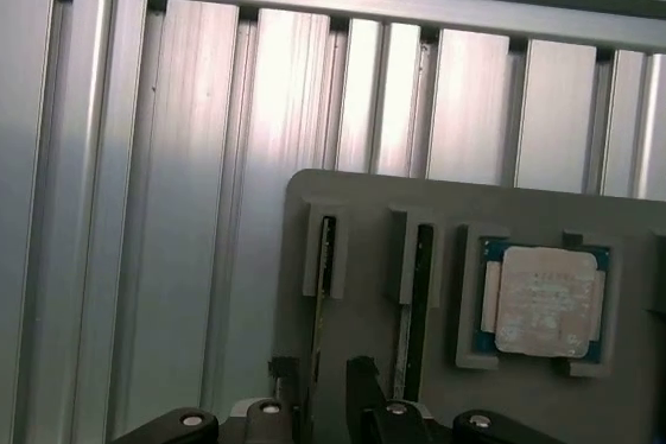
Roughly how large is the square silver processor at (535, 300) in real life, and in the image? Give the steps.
Real size ≈ 4.8 cm
Endpoints: (484, 296), (600, 307)
Apparent size = √((600 − 484)² + (307 − 296)²) = 117 px
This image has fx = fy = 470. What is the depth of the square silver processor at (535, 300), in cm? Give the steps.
Depth = focal length × real size ÷ apparent size = 470 × 4.8 ÷ 117 = 19.3 cm
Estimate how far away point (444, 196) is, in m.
0.197
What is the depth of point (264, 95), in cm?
20.1
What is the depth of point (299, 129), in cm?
20.2
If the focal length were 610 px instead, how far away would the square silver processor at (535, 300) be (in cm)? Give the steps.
Depth = focal length × real size ÷ apparent size = 610 × 4.8 ÷ 117 = 25.0 cm
